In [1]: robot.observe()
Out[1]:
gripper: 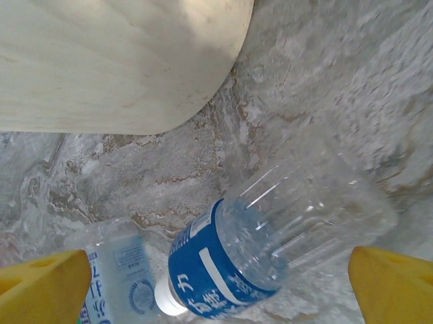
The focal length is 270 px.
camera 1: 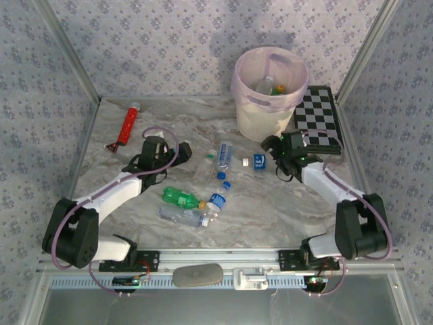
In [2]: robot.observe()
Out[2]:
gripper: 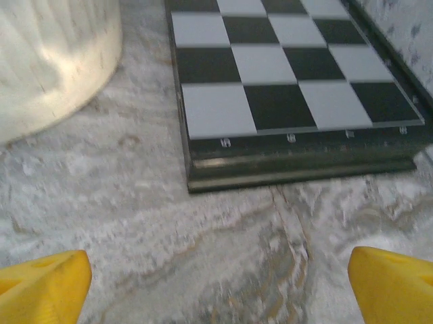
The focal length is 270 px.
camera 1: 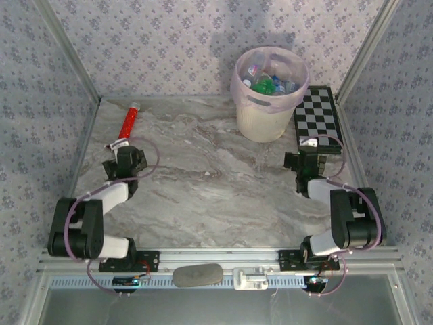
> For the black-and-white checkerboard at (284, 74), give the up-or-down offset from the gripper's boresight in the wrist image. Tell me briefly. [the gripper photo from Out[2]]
Nudge it 49mm up.
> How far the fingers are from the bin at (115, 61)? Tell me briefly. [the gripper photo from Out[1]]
The fingertips are 108mm from the bin at (115, 61).
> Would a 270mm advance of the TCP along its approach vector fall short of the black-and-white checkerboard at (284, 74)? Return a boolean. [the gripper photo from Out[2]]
False
